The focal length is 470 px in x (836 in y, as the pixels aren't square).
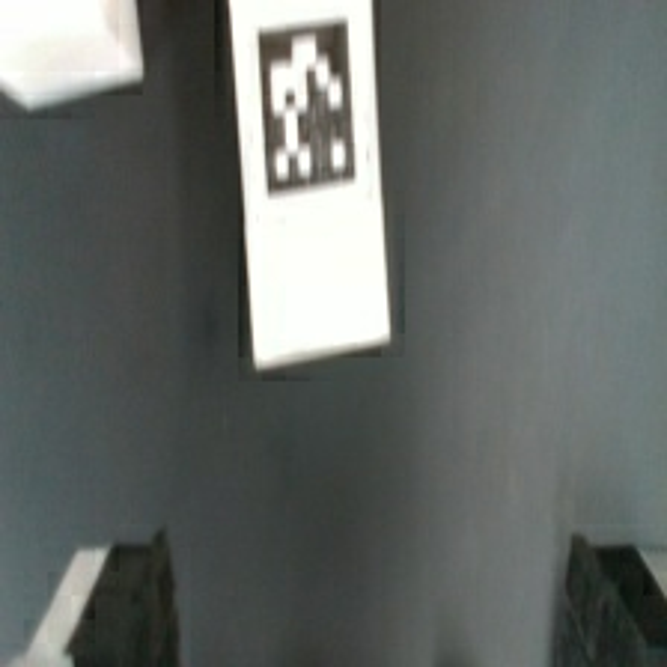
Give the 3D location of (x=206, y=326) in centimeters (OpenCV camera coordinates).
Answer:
(-3.7, 0.0, 13.1)

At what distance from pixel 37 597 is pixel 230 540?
5.2 cm

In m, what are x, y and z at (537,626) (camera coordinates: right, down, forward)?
(0.060, 0.050, 0.141)

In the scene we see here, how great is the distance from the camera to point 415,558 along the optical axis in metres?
0.138

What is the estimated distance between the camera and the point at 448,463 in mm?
139

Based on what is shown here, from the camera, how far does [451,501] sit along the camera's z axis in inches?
5.47

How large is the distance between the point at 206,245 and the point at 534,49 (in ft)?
0.332

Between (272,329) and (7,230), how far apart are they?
0.079 metres

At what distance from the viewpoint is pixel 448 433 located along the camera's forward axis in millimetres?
139

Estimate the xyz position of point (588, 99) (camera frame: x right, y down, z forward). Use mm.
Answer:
(75, -39, 142)

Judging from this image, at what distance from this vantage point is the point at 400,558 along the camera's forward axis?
13.8 centimetres

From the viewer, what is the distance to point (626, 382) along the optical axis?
145 mm

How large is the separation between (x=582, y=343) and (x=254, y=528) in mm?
103

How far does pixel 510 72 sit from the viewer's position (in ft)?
0.459

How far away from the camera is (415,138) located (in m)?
0.137

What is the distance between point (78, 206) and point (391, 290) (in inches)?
3.43

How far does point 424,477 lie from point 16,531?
0.371ft

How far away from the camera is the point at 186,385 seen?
0.430ft
